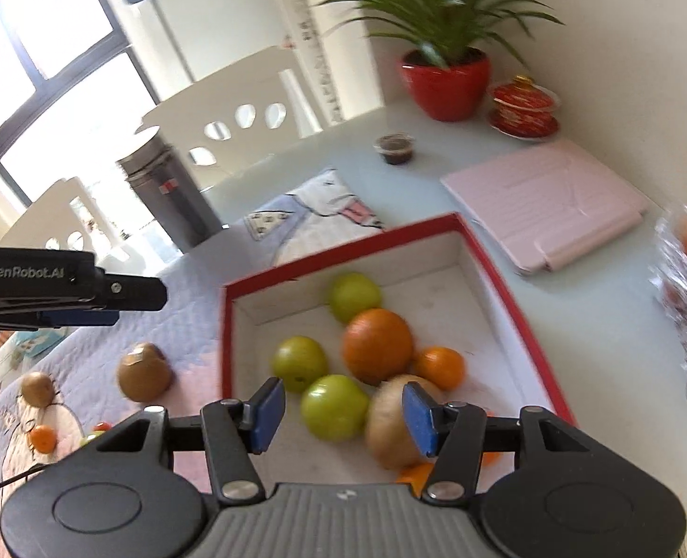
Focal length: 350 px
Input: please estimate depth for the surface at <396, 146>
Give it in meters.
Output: 0.484 meters
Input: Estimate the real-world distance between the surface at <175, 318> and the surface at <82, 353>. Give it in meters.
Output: 0.184 meters
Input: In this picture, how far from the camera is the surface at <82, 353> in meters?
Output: 0.392 meters
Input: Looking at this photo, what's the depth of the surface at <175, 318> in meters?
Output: 0.382 meters
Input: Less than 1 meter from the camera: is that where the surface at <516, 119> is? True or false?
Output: true
